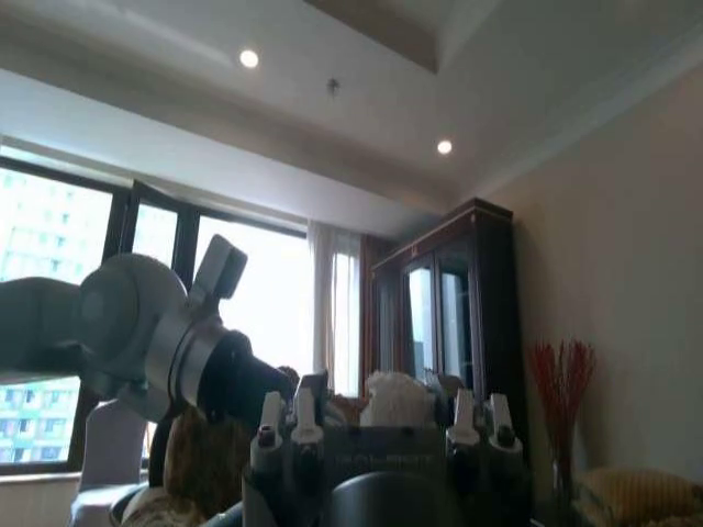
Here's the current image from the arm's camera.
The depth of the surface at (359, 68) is 7.8 feet.
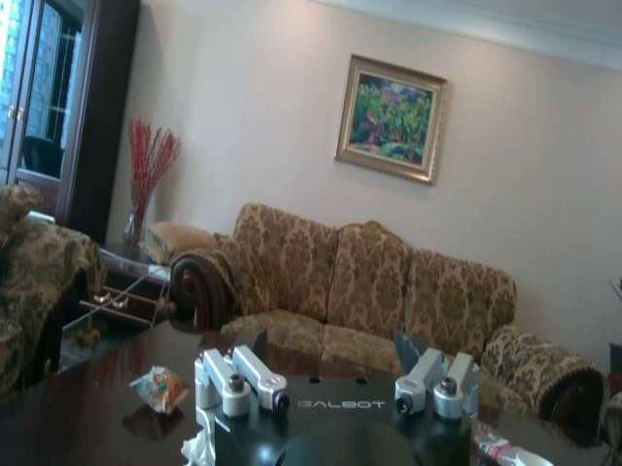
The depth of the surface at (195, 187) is 8.6 feet.
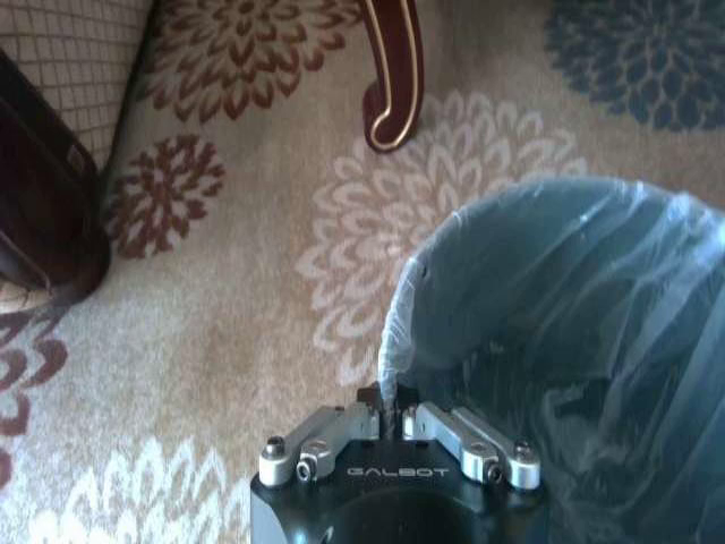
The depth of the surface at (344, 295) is 1.7 feet.
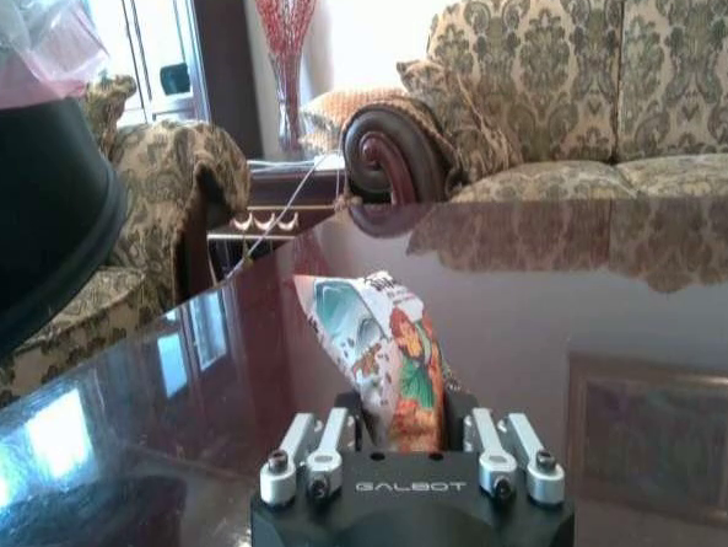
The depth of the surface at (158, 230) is 2.9 feet.
